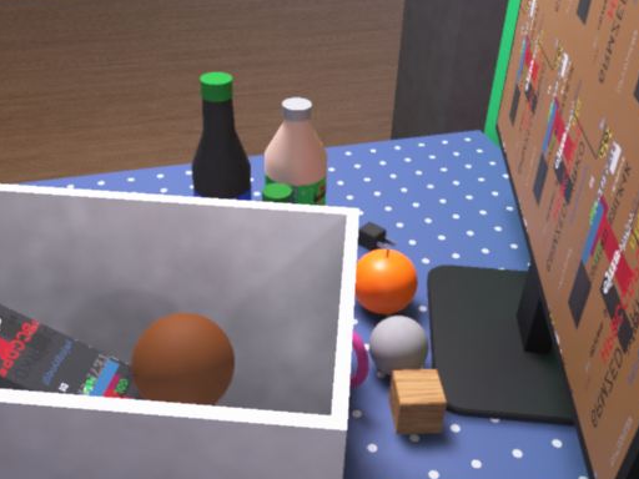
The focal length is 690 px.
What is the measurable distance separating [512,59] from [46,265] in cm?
56.1

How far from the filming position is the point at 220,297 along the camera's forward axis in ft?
1.783

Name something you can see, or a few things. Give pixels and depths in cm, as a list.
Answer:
- ball (398, 344): 63.0 cm
- monitor (598, 212): 47.4 cm
- plug (373, 237): 81.5 cm
- cube (417, 402): 58.5 cm

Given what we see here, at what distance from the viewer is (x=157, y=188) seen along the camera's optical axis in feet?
3.062

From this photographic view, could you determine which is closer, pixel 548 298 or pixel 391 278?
pixel 548 298

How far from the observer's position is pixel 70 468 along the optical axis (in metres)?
0.367

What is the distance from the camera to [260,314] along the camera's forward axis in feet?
1.807

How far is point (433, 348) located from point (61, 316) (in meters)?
0.347

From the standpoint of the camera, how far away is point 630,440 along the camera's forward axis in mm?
390

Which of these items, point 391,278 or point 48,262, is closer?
point 48,262

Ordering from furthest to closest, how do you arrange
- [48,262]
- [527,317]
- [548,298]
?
[527,317]
[548,298]
[48,262]

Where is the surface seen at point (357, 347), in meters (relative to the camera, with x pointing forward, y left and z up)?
(0.586, -0.032, -0.091)

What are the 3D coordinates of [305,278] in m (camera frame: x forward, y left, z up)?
(0.527, 0.011, -0.030)

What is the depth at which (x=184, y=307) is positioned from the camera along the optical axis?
0.552 meters

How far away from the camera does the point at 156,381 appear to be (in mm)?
423

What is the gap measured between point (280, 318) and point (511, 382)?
24.3cm

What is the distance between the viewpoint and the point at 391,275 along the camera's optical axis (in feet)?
2.295

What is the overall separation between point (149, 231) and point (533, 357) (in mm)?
393
